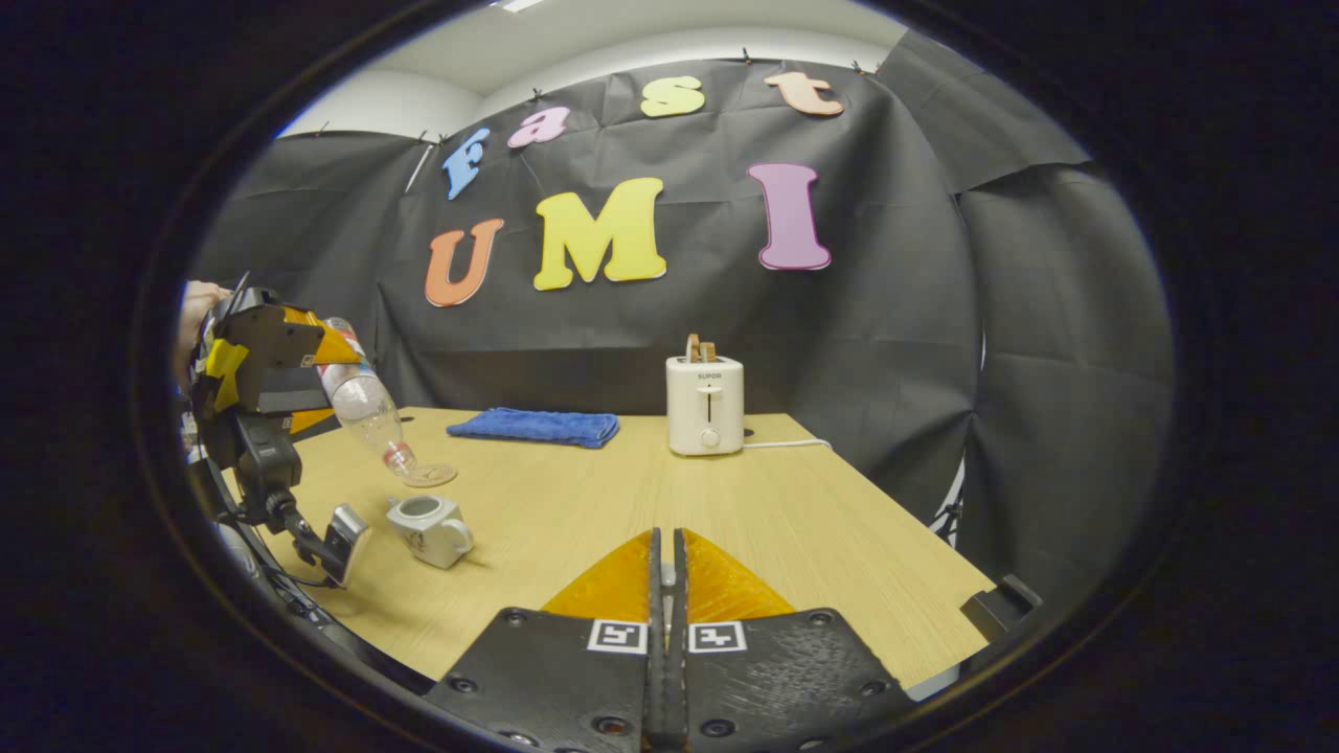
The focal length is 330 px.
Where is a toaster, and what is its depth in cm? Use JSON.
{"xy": [704, 405], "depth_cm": 49.7}
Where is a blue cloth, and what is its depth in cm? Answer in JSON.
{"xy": [536, 427], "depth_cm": 60.1}
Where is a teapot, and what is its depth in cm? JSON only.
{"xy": [429, 528], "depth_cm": 18.5}
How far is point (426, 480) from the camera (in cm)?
35.6
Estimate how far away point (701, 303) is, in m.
0.675
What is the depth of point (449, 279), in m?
0.777
